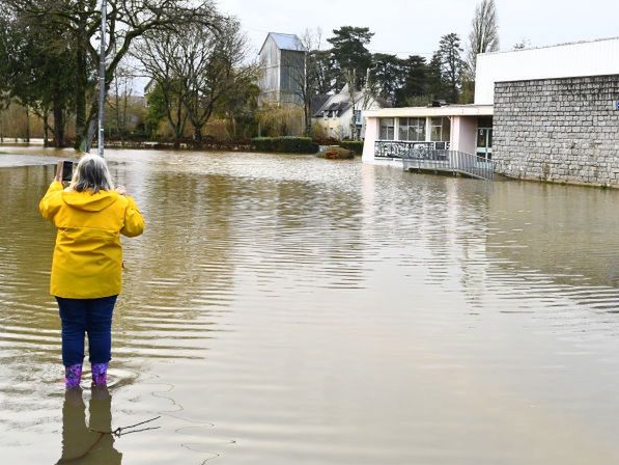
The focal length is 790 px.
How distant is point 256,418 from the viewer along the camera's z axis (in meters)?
4.87

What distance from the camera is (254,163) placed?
1751 inches

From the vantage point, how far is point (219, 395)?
528 cm

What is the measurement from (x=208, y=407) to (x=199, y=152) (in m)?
56.9

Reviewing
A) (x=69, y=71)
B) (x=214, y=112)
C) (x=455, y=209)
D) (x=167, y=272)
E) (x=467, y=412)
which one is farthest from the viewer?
(x=214, y=112)

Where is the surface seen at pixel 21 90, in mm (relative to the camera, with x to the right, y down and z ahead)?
(-18432, -9147, 52732)

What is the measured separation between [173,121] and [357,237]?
5958 cm

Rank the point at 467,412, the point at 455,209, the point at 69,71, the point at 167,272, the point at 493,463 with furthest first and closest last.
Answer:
1. the point at 69,71
2. the point at 455,209
3. the point at 167,272
4. the point at 467,412
5. the point at 493,463

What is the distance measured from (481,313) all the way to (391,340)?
1.46m

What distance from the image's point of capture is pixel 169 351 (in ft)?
20.8

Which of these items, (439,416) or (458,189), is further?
(458,189)

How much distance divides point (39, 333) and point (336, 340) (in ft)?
8.02

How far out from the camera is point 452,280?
9.50 meters

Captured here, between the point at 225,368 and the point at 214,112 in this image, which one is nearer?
the point at 225,368

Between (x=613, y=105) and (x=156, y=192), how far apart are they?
17185 mm

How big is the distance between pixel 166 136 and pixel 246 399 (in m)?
67.2

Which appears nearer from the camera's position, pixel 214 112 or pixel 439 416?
pixel 439 416

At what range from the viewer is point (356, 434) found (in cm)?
462

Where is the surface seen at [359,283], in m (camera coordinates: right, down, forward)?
(0.58, 0.59, 9.17)

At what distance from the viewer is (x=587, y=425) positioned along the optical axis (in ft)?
15.7

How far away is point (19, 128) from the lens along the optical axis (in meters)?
76.4

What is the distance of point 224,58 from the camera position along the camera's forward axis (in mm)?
63830

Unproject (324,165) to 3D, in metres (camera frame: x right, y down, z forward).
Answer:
(0.84, -3.81, 45.06)
